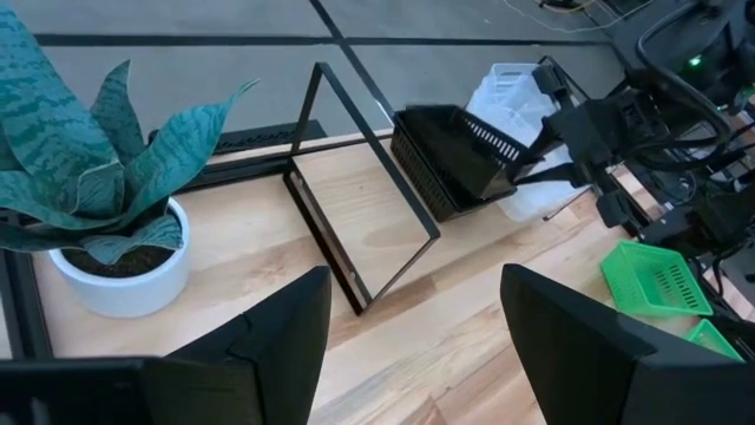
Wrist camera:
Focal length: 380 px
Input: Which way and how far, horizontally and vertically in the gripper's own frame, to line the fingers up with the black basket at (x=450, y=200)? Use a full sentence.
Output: The gripper should go 7.0 cm to the right and 8.2 cm down.
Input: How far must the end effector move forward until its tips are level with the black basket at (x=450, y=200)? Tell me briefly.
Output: About 33.9 cm along the axis.
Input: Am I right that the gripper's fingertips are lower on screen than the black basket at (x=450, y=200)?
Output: Yes.
